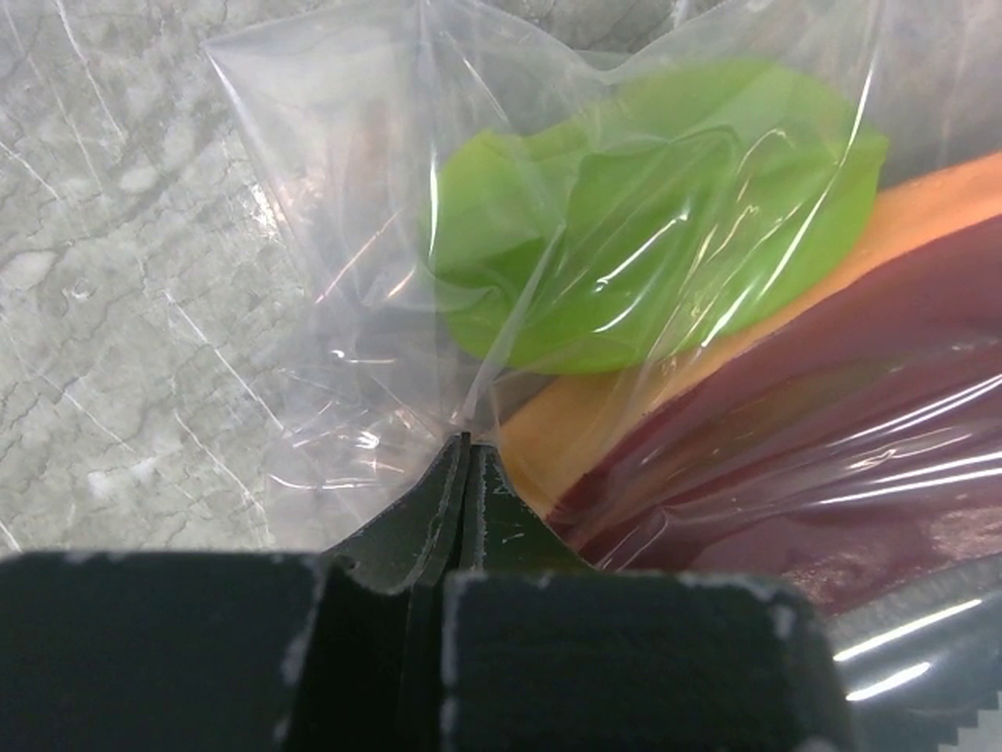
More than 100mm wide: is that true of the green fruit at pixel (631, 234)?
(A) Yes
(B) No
B
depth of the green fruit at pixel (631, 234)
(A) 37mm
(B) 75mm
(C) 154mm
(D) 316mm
C
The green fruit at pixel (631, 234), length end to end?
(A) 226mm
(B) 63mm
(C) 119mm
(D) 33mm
C
